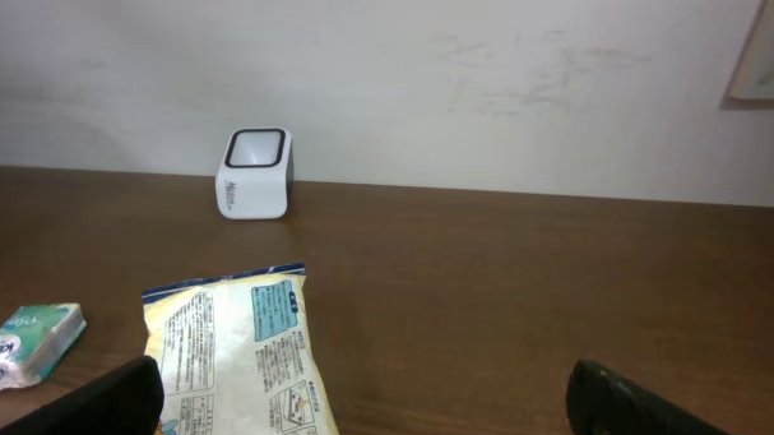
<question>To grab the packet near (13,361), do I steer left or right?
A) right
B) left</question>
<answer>B</answer>
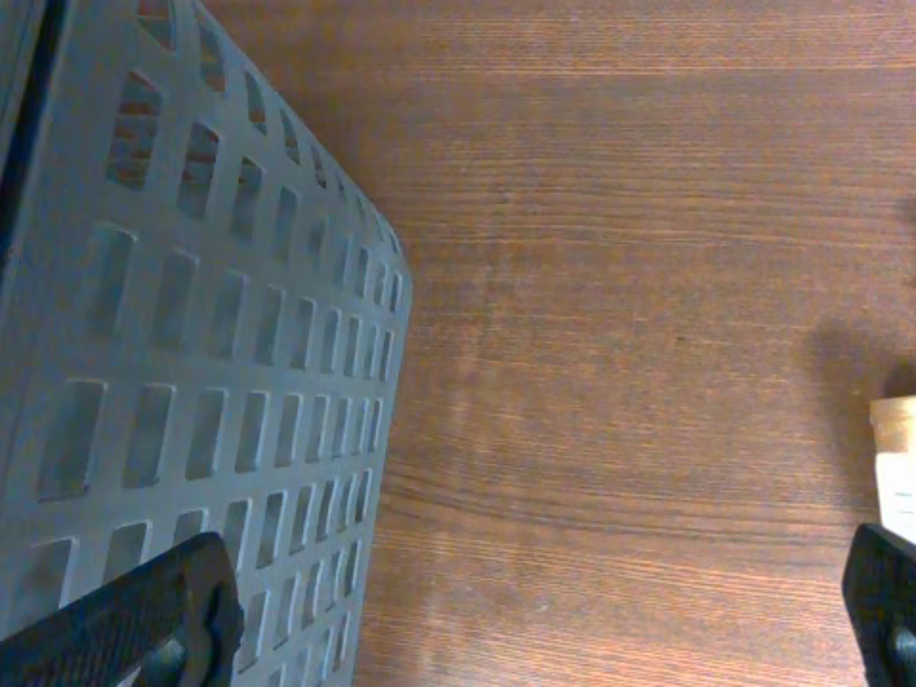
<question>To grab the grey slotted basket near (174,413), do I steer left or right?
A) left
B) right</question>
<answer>A</answer>
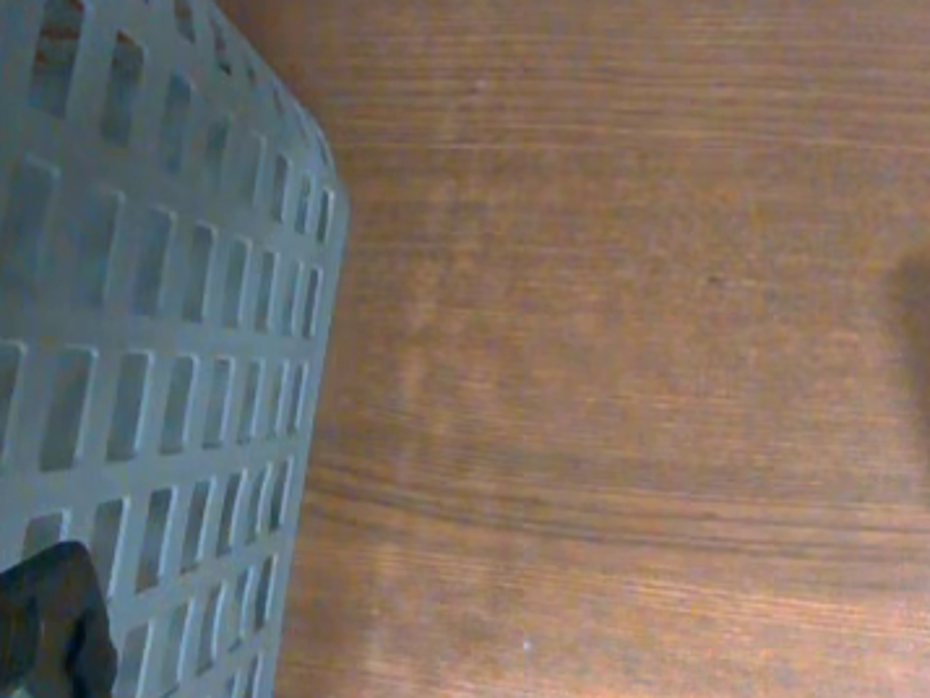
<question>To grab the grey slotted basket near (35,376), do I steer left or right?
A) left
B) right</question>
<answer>A</answer>
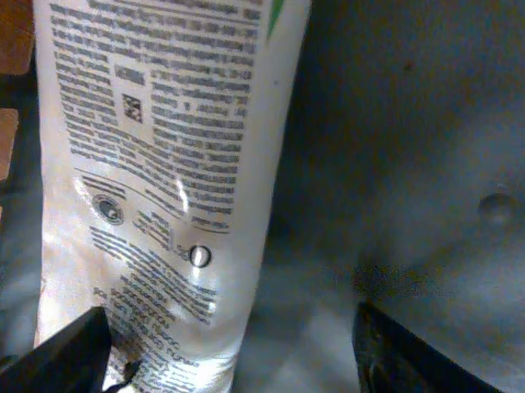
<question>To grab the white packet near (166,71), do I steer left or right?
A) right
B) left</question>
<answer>B</answer>
